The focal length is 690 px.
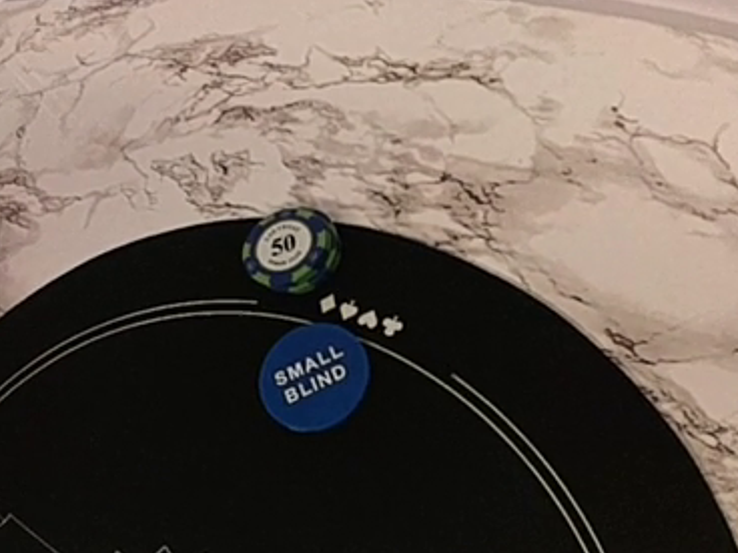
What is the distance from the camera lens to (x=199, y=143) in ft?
1.28

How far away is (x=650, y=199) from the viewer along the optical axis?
0.29 metres

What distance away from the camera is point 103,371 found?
32.5 cm

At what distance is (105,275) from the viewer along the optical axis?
0.36 meters

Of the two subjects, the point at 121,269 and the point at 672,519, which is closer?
the point at 672,519

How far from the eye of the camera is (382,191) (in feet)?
1.10

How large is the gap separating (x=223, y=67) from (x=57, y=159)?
4.98 inches

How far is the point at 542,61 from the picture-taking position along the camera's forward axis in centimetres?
35.0

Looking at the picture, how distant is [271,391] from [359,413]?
0.133 ft

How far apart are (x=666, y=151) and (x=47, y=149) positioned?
1.256ft

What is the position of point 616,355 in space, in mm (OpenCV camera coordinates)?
(99, 30, 263)

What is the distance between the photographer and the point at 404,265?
30.7cm

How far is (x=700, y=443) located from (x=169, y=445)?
8.80 inches

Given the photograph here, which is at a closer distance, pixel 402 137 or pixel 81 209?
pixel 402 137

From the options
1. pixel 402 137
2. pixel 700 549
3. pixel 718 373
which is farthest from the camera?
pixel 402 137

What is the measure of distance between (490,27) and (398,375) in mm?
211

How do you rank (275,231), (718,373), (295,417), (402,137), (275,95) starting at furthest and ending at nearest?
1. (275,95)
2. (402,137)
3. (275,231)
4. (295,417)
5. (718,373)

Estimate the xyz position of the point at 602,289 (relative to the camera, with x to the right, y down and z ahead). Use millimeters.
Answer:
(97, 4, 278)

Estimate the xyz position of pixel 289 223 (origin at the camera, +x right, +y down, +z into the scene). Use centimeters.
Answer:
(-3.6, -2.4, 31.4)

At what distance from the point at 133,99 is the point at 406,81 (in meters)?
0.19

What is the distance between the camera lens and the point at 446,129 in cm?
34.3

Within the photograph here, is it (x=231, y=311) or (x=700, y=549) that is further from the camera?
(x=231, y=311)

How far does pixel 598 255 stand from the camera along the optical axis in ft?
0.94
